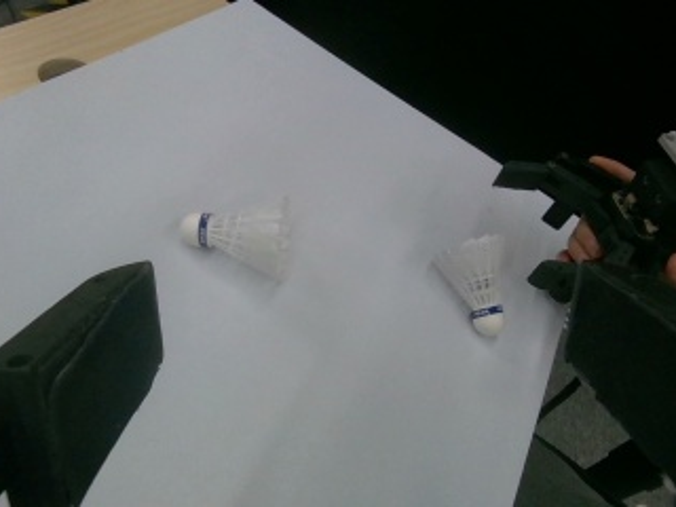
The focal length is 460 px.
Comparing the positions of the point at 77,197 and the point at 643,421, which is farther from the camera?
the point at 77,197

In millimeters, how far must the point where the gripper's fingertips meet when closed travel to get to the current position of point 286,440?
213

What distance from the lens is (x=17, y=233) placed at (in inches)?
11.96

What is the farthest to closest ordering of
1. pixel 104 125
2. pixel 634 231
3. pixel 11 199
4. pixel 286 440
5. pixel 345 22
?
pixel 345 22 → pixel 104 125 → pixel 634 231 → pixel 11 199 → pixel 286 440

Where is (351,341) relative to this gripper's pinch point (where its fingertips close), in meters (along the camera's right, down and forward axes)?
(0.005, 0.059, 0.232)

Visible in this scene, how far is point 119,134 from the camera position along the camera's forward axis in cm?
37.9

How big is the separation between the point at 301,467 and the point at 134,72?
378 mm

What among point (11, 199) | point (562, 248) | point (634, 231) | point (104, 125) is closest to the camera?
point (11, 199)

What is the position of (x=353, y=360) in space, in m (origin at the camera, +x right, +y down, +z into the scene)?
(0.011, 0.078, 0.338)

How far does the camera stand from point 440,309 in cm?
39.2

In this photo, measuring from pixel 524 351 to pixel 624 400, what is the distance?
1.112 feet

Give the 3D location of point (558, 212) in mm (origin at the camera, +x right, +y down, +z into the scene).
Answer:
(186, -35, 396)

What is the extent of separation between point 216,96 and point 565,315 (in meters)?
0.395

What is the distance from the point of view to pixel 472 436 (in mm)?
337

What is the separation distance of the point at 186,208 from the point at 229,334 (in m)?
0.113

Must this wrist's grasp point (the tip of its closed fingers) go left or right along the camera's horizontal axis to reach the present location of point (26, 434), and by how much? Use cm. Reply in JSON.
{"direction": "left", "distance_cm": 4.4}

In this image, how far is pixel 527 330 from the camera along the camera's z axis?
0.411 meters

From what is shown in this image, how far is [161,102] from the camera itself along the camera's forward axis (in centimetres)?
41.6

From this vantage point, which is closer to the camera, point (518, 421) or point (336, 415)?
point (336, 415)

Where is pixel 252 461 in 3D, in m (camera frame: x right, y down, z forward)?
(-0.053, 0.127, 0.277)

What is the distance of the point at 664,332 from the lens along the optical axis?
7.4 centimetres

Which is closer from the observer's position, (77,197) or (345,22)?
(77,197)

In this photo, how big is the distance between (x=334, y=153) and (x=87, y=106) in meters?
0.226

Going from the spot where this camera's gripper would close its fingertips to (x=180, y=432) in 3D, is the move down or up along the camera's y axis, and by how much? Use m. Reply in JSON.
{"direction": "down", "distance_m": 0.101}

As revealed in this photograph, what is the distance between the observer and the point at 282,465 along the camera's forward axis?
28.2cm

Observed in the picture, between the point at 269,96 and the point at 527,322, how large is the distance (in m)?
0.334

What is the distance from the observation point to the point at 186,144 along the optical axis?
399 mm
